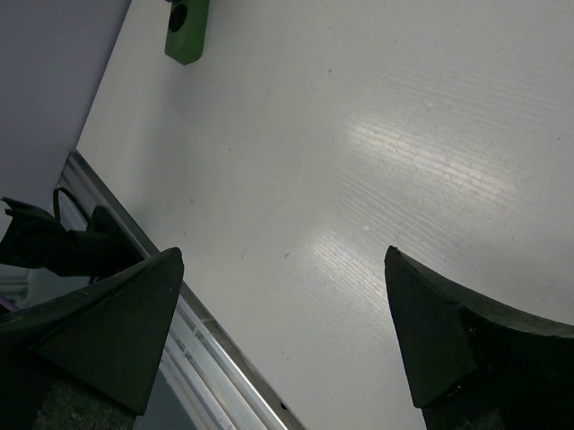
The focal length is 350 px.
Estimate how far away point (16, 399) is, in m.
0.064
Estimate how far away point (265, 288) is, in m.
0.341
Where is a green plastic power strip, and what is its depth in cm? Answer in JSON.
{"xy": [188, 17], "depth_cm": 44.6}
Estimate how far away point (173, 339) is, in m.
0.412
